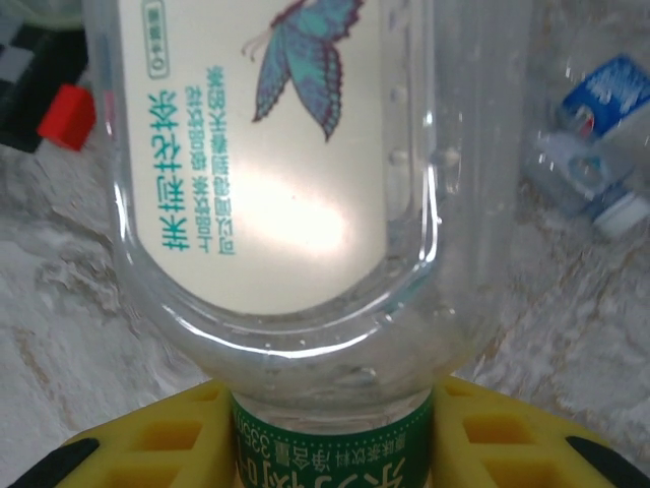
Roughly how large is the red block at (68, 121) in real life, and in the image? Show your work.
Actual size ~ 6.3 cm
Edges: (57, 143), (85, 89)
Size in the image = sqrt((85 - 57)**2 + (143 - 89)**2) = 61 px
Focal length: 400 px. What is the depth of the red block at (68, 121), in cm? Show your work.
Distance = focal length * actual size / size in the image = 400 * 6.3 / 61 = 41.3 cm
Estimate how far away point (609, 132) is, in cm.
29.1
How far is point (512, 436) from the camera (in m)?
0.068
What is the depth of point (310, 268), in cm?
5.9
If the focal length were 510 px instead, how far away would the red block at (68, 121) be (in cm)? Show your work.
Distance = focal length * actual size / size in the image = 510 * 6.3 / 61 = 52.7 cm
